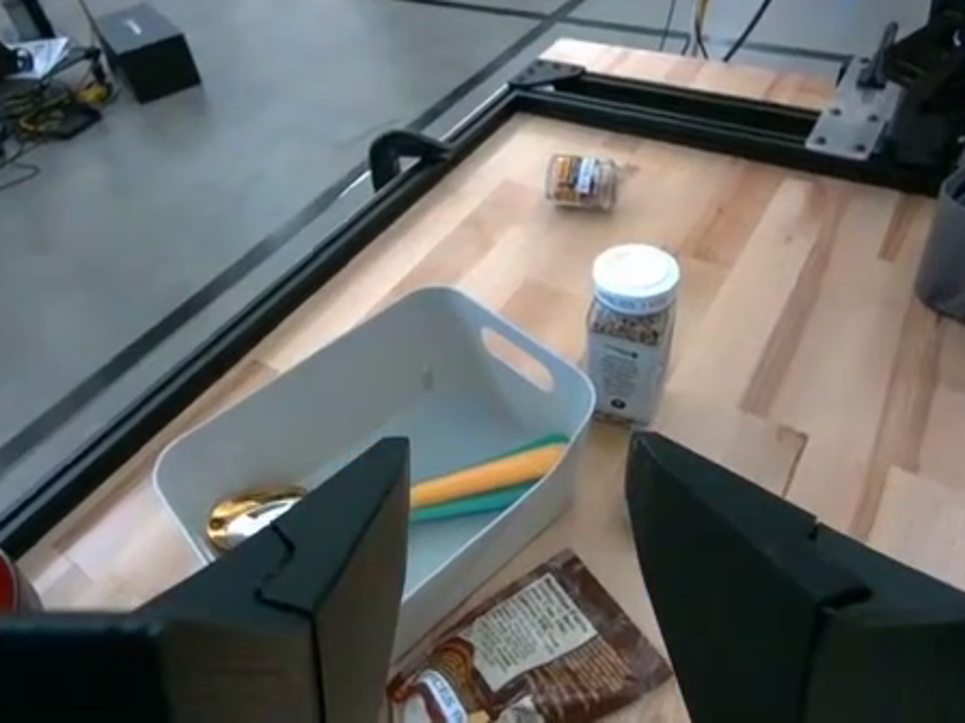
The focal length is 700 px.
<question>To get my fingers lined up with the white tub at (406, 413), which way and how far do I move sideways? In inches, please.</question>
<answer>1.7 inches left.</answer>
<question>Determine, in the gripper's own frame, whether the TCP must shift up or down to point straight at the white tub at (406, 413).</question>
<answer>Down.</answer>
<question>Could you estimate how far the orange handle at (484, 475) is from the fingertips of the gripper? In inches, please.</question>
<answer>Approx. 10.8 inches.</answer>
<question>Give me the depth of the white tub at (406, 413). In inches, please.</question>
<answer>Approx. 17.7 inches.</answer>
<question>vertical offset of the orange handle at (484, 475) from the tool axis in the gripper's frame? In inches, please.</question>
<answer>5.6 inches down.</answer>
